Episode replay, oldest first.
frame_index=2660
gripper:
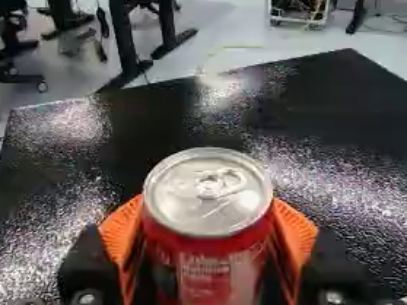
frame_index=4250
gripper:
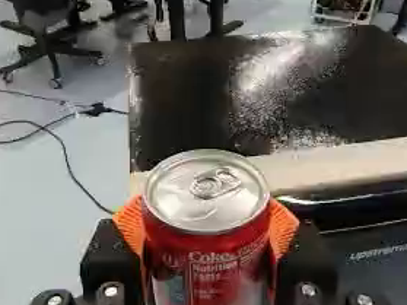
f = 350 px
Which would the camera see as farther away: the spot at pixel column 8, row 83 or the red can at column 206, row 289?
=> The spot at pixel column 8, row 83
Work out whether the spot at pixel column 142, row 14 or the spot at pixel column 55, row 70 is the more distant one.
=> The spot at pixel column 142, row 14
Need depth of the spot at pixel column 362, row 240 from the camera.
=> Approximately 31.7cm
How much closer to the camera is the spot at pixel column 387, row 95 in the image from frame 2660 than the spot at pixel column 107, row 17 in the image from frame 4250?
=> 270.8cm
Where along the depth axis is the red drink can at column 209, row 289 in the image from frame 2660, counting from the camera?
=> Approximately 15.3cm
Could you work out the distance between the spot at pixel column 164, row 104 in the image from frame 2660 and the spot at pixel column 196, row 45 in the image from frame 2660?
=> Approximately 236.1cm
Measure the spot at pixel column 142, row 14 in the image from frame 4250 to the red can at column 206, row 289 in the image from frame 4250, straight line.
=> Approximately 345.4cm
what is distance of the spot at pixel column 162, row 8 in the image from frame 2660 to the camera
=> Approximately 239.1cm
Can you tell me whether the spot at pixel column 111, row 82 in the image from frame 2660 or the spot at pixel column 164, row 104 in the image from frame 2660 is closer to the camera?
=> The spot at pixel column 164, row 104 in the image from frame 2660
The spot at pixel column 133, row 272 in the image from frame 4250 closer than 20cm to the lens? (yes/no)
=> Yes
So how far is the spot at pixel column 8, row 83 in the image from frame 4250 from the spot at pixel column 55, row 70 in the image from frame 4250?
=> Approximately 31.5cm
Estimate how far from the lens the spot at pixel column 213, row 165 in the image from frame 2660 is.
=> Approximately 16.8cm
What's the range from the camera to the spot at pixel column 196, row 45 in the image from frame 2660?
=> Approximately 263.9cm
